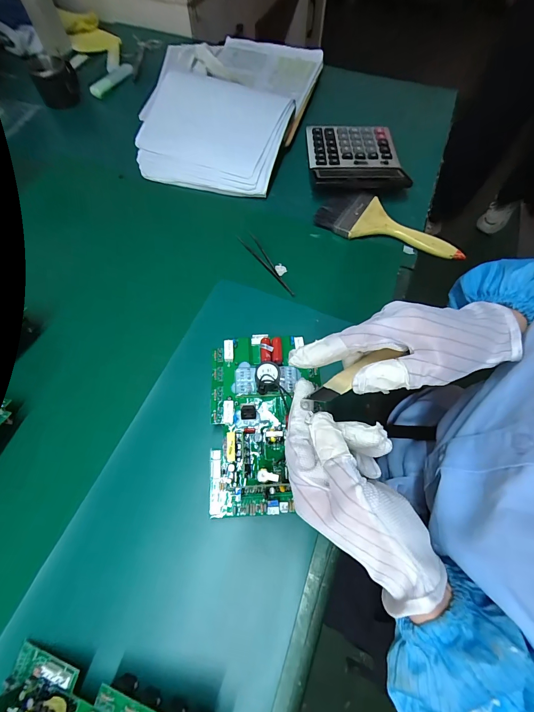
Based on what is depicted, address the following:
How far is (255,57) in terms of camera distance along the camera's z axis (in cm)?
66.1

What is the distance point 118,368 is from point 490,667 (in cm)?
70.6

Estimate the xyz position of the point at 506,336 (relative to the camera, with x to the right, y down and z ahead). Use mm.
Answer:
(186, -15, 247)

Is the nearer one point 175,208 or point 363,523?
point 363,523

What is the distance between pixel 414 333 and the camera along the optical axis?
23.3cm

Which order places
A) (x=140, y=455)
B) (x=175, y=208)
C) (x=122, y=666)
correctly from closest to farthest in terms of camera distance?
1. (x=122, y=666)
2. (x=140, y=455)
3. (x=175, y=208)

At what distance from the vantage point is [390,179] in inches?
18.85

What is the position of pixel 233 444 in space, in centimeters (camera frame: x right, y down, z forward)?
(-3.1, 8.2, 29.2)

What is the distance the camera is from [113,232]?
1.965 feet

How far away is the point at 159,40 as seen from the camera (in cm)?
72.5

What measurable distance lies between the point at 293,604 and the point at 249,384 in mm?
199

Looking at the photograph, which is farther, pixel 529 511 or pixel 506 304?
pixel 506 304

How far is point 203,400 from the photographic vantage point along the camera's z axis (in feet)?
1.223

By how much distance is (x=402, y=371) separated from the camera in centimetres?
23.7

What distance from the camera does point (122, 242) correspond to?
24.01 inches

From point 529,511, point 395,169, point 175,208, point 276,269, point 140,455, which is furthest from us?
point 175,208

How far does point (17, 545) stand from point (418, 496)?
1.957ft

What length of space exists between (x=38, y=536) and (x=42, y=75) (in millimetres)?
815

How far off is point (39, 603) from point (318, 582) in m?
0.250

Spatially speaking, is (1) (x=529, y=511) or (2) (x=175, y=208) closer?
(1) (x=529, y=511)

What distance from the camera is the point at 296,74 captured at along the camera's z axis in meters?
0.637

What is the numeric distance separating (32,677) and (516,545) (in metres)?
0.361

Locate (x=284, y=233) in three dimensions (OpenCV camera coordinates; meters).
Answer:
(0.026, -0.187, 0.484)
